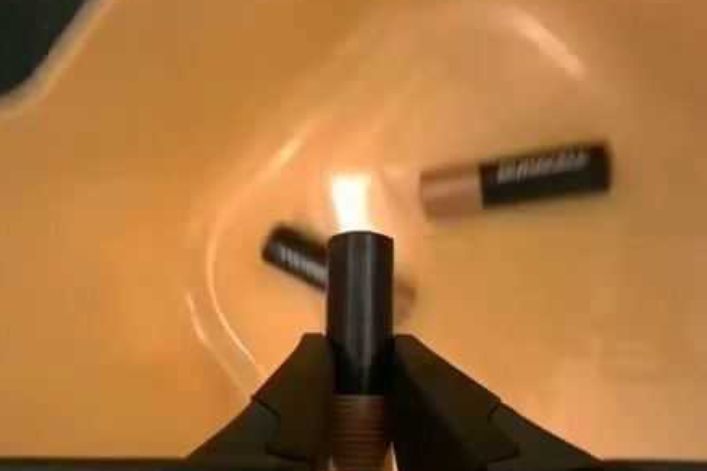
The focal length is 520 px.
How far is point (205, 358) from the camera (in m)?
0.187
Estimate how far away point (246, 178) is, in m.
0.181
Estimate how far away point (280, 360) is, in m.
0.185
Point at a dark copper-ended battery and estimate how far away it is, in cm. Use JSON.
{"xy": [556, 171], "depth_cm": 14.9}
